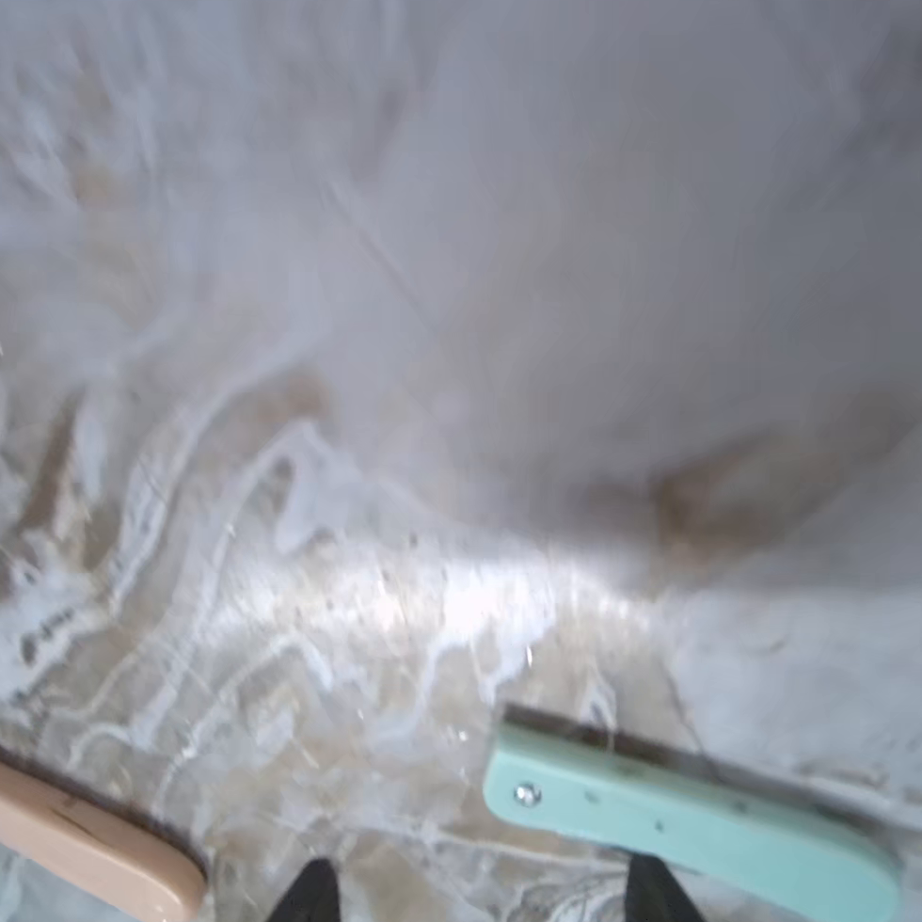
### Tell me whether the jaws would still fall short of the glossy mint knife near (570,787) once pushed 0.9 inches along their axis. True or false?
True.

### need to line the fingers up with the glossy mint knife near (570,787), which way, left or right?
Right.

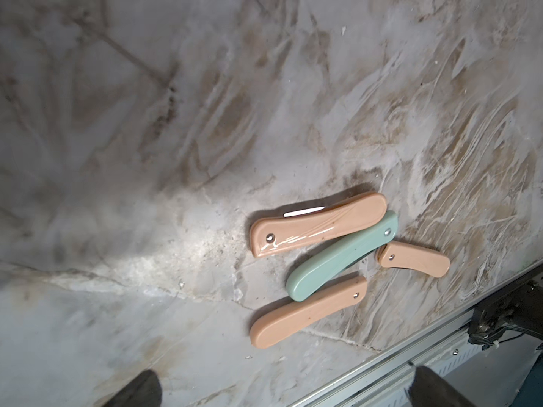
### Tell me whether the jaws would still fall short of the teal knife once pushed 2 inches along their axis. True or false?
True.

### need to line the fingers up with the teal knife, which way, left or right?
Right.

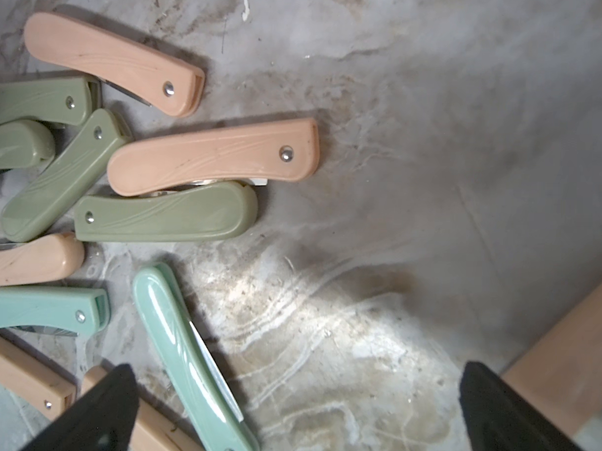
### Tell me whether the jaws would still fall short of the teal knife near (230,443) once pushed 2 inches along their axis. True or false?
False.

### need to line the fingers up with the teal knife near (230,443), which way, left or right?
Left.

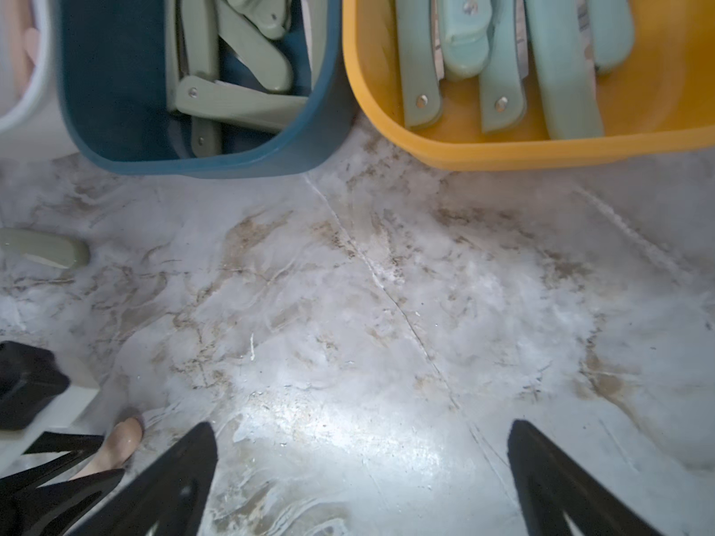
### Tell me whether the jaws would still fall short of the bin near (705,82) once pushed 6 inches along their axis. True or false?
False.

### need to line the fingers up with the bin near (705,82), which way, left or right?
Right.

